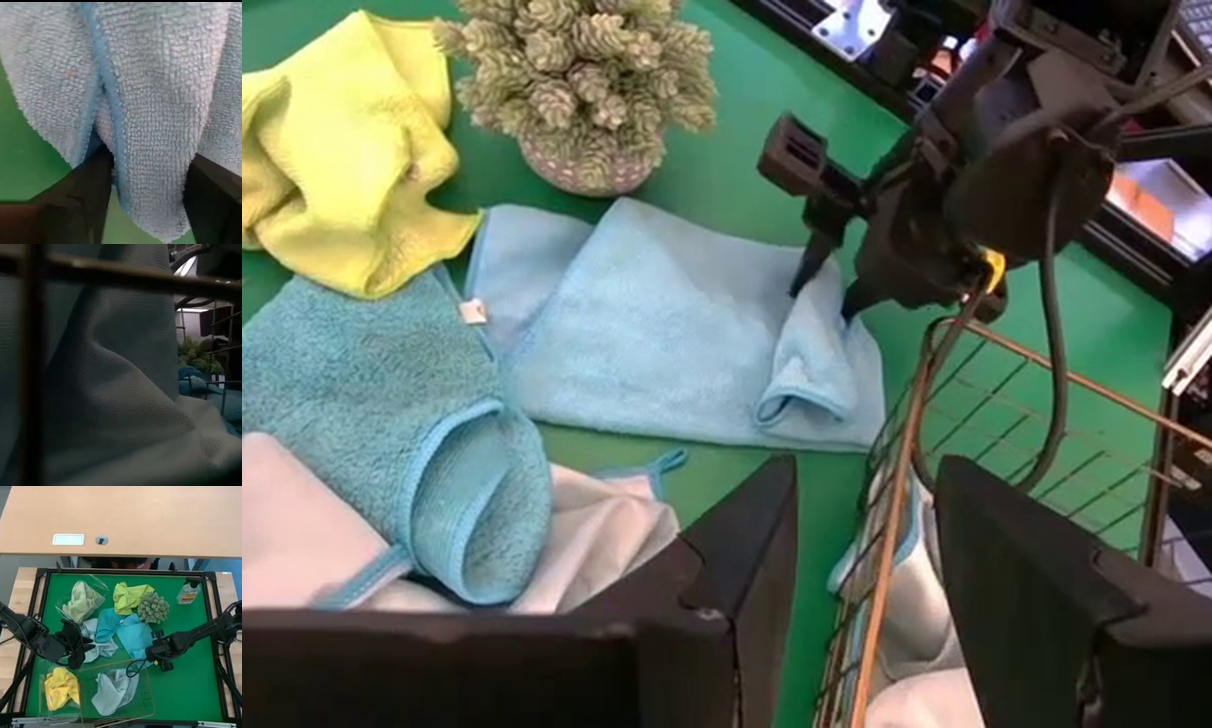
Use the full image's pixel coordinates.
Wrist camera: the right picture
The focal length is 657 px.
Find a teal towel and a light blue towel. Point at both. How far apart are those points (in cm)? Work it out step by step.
Teal towel: pixel (338, 383), depth ≈ 30.1 cm
Light blue towel: pixel (661, 324), depth ≈ 38.0 cm
Offset in the image plane ≈ 14.0 cm
Depth offset = 38.0 - 30.1 = 7.9 cm
Total distance = √(offset in the image plane² + depth offset²) = √(14.0² + 7.9²) = 16.1 cm
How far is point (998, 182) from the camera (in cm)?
27.7
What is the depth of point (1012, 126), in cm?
26.9
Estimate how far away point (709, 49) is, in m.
0.375
